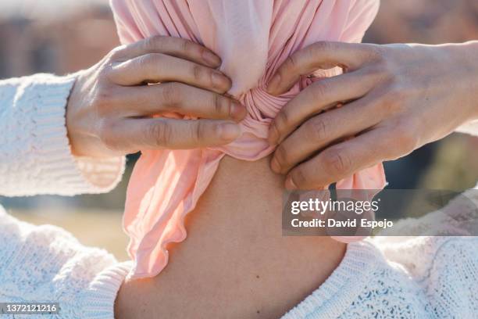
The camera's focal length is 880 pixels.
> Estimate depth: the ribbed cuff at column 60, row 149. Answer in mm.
605
